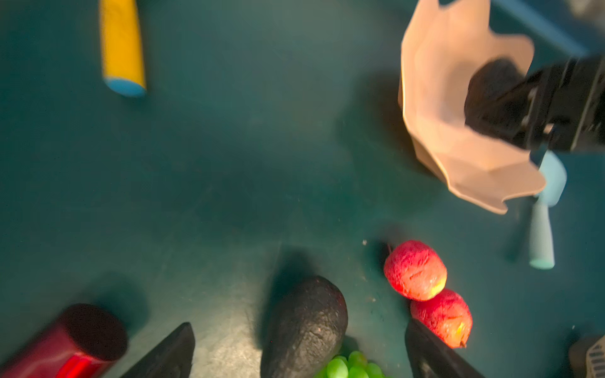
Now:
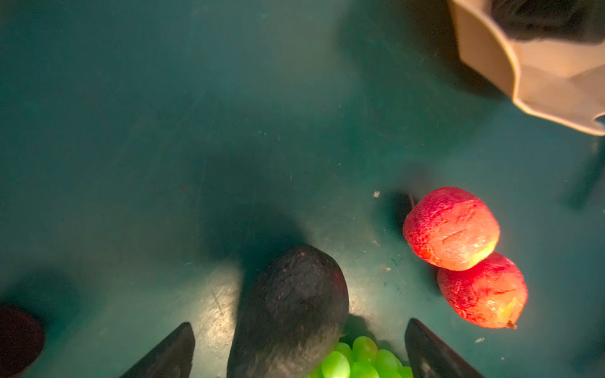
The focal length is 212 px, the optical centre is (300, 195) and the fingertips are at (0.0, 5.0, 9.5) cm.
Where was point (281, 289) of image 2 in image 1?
[305, 304]
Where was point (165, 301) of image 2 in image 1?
[212, 314]
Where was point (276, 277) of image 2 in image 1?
[301, 295]
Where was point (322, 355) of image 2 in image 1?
[329, 356]
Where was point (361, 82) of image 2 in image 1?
[353, 166]
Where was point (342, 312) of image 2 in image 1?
[344, 324]
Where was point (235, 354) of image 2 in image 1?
[269, 351]
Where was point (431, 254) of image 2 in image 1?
[403, 287]
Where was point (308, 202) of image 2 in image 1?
[317, 245]
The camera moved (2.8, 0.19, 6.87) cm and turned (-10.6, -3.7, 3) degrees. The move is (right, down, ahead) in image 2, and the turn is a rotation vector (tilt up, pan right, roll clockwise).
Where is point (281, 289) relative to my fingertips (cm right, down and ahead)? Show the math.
In image 1: (305, 304)
Lens distortion: small
Corrected for the turn = (305, 304) rotated by (10.6, 3.7, -3) degrees = (322, 258)
Shift in x = 322 - 281 = 41 px
Pixels from centre = 322 - 300 = 22 px
Depth = (focal length × move right - pixels from centre × move ahead) / shift = (212 × 2.8 - 22 × 6.87) / 41 = (593.6 - 151.14) / 41 = 442.46 / 41 = 10.8 cm
Right of the camera ≈ -0.9 cm
Down from the camera ≈ 4.5 cm
Offset = (right, down, depth) - fingertips = (-0.9, 4.5, 10.8) - (0.0, 5.0, 9.5) = (-0.9, -0.5, 1.3) cm
Between the fingers? maybe
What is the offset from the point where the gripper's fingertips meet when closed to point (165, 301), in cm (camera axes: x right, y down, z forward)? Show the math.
In image 1: (212, 314)
Lens distortion: small
Corrected for the turn = (212, 314) rotated by (10.6, 3.7, -3) degrees = (239, 268)
Shift in x = 239 - 165 = 74 px
Pixels from centre = 239 - 300 = -61 px
Depth = (focal length × move right - pixels from centre × move ahead) / shift = (212 × 2.8 - (-61) × 6.87) / 74 = (593.6 - (-419.07)) / 74 = 1012.67 / 74 = 13.7 cm
Right of the camera ≈ -8.7 cm
Down from the camera ≈ 6.4 cm
Offset = (right, down, depth) - fingertips = (-8.7, 6.4, 13.7) - (0.0, 5.0, 9.5) = (-8.7, 1.4, 4.2) cm
Between the fingers? no
